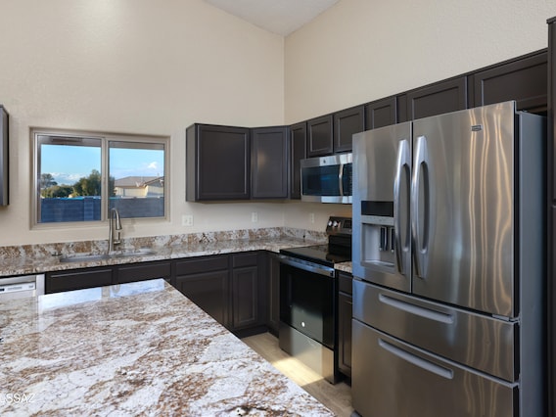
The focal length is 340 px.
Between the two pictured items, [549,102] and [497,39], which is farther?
[497,39]

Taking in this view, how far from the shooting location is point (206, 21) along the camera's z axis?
3.78 m

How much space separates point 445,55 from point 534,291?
185 cm

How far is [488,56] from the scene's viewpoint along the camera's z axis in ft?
7.65

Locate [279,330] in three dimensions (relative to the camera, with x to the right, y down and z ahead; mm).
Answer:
(10, 1158, 3193)

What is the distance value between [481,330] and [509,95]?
1261mm

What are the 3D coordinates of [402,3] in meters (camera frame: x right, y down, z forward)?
(1.05, -1.74, 2.89)

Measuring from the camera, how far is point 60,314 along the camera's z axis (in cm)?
134

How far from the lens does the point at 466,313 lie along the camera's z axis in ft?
5.37

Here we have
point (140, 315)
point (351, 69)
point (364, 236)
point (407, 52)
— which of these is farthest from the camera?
point (351, 69)

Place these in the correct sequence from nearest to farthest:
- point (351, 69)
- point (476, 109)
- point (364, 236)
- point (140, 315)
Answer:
point (140, 315) → point (476, 109) → point (364, 236) → point (351, 69)

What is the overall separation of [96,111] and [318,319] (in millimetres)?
2815

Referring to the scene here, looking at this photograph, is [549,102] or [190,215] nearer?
[549,102]

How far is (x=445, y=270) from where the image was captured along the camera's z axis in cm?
171

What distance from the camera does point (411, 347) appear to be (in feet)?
6.12

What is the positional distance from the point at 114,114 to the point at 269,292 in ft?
7.77

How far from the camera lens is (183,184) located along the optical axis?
144 inches

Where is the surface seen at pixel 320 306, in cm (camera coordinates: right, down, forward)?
(33, 78, 268)

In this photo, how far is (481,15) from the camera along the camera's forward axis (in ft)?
7.76

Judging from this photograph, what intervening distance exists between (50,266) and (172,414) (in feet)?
7.61

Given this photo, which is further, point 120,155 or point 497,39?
point 120,155

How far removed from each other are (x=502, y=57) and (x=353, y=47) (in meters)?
1.44

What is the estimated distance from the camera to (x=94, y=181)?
3300 millimetres
